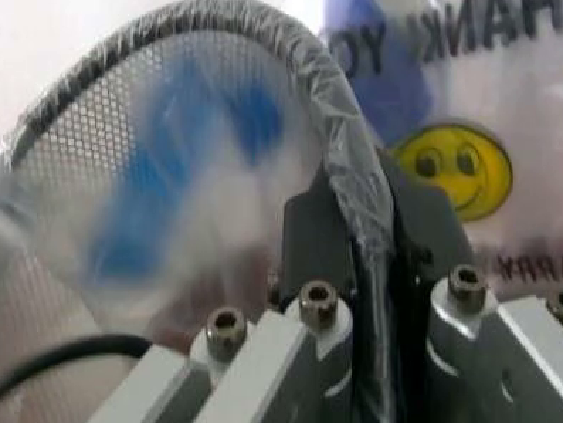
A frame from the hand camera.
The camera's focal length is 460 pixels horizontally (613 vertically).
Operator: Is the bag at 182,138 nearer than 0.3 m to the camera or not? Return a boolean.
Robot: true
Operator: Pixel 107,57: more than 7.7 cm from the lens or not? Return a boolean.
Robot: true
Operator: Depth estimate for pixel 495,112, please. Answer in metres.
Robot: 0.323
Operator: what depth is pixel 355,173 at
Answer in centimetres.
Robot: 10.9
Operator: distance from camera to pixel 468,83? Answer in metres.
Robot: 0.333
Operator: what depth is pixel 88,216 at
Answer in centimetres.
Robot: 19.9
